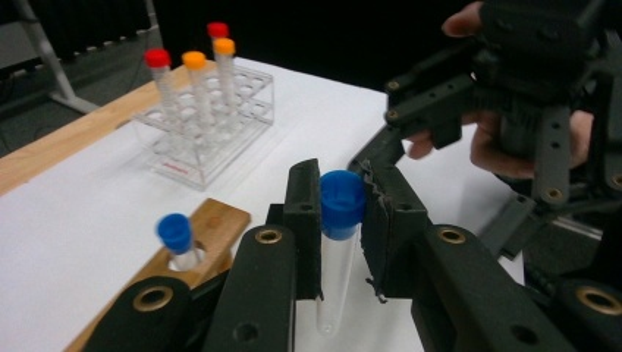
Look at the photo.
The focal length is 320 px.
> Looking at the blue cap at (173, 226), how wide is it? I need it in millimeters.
16 millimeters
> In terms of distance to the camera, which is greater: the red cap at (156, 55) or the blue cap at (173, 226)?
the red cap
